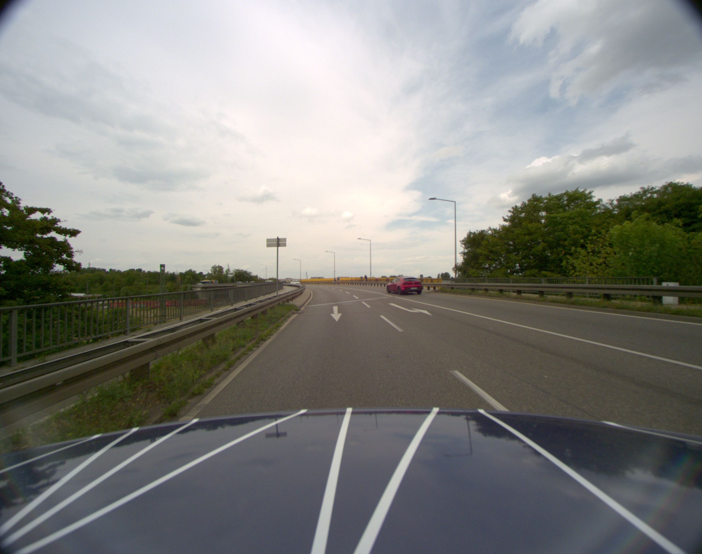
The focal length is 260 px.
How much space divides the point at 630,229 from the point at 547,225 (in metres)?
14.1

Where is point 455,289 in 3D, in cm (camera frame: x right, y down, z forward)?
(718, 88, 1770)

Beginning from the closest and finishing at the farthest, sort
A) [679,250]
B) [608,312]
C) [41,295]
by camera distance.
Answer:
[41,295], [608,312], [679,250]

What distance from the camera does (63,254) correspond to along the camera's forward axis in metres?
7.23

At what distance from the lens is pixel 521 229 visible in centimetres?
2099

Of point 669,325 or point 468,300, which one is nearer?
point 669,325

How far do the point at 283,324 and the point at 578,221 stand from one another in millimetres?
22864

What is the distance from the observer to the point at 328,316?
11.2m

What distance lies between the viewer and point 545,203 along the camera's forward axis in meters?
23.3

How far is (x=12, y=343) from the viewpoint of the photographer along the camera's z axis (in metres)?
4.32

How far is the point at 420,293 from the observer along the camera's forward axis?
57.5ft

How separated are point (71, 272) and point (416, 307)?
12.8 m

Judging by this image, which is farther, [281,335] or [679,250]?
[679,250]

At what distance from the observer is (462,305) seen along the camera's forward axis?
36.0ft

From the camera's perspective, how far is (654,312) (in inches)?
278

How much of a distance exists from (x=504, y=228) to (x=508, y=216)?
20.3 ft

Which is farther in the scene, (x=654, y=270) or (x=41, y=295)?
(x=654, y=270)

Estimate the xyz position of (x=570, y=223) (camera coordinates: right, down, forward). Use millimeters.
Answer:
(16599, -4034, 19529)

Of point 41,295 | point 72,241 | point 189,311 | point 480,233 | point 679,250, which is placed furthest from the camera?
point 480,233

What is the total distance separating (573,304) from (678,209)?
2002 centimetres

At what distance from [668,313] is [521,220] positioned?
1808 cm

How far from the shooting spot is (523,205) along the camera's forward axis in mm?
25415

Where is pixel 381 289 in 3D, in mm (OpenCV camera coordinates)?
(2564, 1124, 21688)
